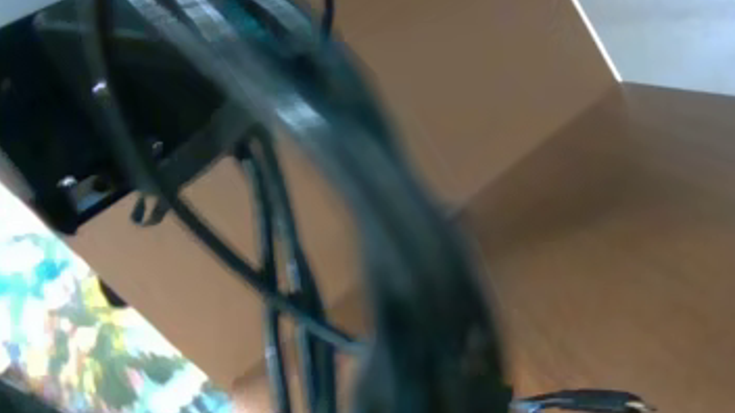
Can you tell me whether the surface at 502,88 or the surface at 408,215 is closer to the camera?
surface at 408,215

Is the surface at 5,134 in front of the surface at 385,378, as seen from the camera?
no

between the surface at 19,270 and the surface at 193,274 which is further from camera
surface at 19,270

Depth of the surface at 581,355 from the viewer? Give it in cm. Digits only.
61.2

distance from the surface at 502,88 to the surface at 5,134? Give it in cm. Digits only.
92.9

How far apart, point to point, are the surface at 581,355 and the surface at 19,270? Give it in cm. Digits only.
233.4

